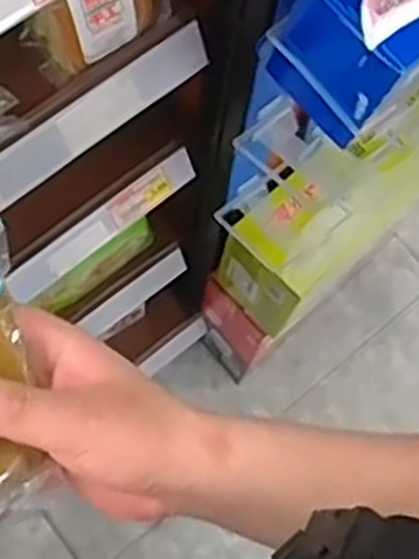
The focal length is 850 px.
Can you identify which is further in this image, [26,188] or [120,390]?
[26,188]

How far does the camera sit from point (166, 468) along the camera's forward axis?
432mm

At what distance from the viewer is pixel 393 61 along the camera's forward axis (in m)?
0.467

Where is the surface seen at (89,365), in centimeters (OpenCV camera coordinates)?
(-6.1, 4.3, 43.6)

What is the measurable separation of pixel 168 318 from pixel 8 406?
102.8cm

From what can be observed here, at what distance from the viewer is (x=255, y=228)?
0.911 metres

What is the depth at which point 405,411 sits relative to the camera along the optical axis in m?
1.631

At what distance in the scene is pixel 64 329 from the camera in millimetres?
445

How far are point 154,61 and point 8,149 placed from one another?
0.434 ft

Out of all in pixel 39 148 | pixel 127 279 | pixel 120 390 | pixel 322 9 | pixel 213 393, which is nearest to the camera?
pixel 120 390

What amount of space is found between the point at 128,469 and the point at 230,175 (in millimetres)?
488

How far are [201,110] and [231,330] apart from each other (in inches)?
20.45

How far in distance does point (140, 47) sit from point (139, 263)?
0.540 metres

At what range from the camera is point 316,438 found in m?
0.448

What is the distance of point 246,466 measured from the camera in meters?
0.439

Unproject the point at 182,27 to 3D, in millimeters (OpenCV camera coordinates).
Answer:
(-21, -194, 635)

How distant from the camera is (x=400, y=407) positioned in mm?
1633

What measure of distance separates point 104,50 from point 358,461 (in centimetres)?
33.2

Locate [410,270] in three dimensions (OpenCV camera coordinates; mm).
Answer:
(391, -21, 1682)

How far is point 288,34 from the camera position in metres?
0.528

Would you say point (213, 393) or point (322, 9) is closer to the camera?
point (322, 9)

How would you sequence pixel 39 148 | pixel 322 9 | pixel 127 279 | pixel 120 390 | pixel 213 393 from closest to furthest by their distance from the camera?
pixel 120 390 < pixel 322 9 < pixel 39 148 < pixel 127 279 < pixel 213 393

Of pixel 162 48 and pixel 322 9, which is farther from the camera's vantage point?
pixel 162 48
